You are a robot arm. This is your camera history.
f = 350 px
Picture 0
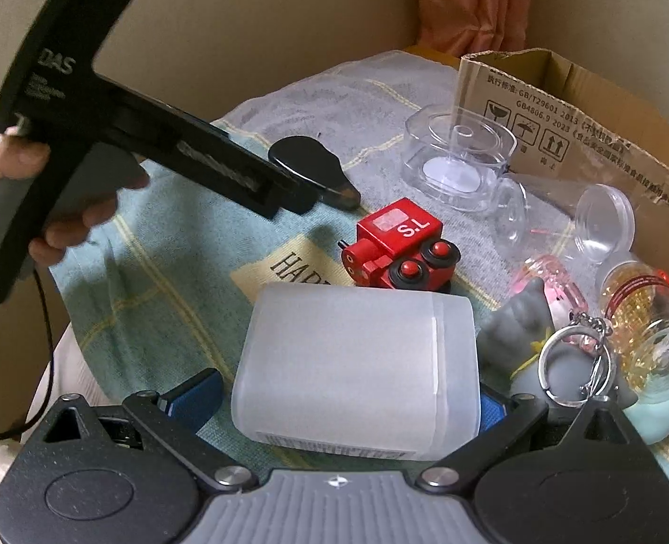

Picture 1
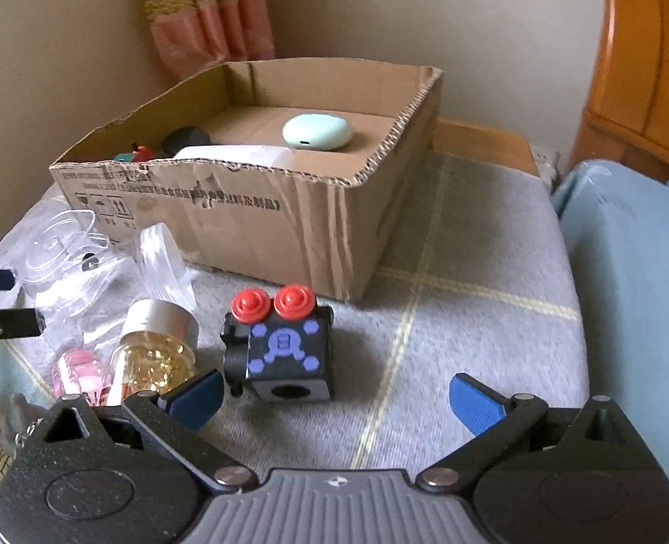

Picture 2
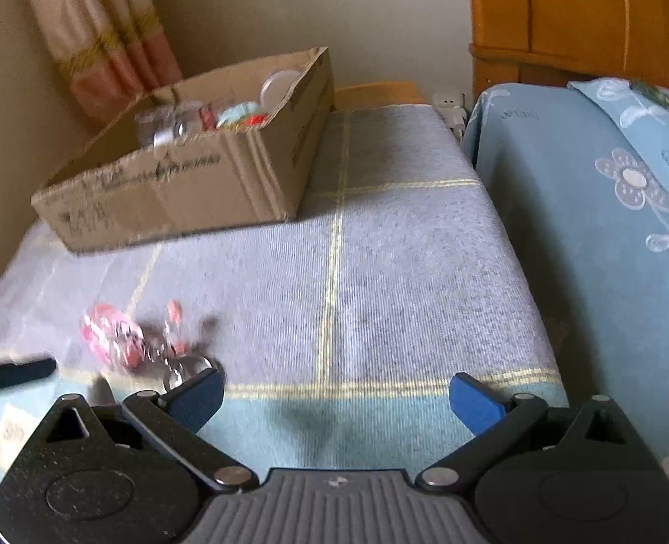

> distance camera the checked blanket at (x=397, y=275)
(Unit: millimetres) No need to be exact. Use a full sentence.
The checked blanket at (x=397, y=275) is at a depth of 196mm.
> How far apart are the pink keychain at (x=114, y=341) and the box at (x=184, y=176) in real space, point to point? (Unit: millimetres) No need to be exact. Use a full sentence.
The segment joining the pink keychain at (x=114, y=341) and the box at (x=184, y=176) has a length of 114mm.
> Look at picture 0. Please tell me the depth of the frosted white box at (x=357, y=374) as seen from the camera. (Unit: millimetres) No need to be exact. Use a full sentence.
The camera's distance to the frosted white box at (x=357, y=374) comes out to 112mm.
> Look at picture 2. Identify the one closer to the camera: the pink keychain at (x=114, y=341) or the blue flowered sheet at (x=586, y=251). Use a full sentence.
Measured from the camera, the closer of the pink keychain at (x=114, y=341) and the blue flowered sheet at (x=586, y=251) is the pink keychain.
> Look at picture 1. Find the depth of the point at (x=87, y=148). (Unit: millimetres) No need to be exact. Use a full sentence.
The picture puts the point at (x=87, y=148) at a depth of 228mm.
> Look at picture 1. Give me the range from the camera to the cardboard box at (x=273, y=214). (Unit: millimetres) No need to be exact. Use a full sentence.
From where the picture was taken, the cardboard box at (x=273, y=214) is about 156mm away.
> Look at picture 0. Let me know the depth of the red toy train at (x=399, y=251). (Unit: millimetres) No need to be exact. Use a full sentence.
The picture puts the red toy train at (x=399, y=251) at a depth of 161mm.
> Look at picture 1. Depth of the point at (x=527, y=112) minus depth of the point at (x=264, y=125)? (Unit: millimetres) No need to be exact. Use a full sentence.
Compared with the point at (x=264, y=125), the point at (x=527, y=112) is farther from the lens by 347mm.
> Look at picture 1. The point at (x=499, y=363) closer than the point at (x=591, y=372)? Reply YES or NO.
YES
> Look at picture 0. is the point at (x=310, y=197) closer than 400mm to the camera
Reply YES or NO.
YES
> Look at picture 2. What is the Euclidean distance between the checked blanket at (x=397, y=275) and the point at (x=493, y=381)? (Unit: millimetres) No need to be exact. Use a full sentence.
The 3D distance between the checked blanket at (x=397, y=275) and the point at (x=493, y=381) comes to 80mm.
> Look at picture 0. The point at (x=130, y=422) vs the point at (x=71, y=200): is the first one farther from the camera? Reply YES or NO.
NO
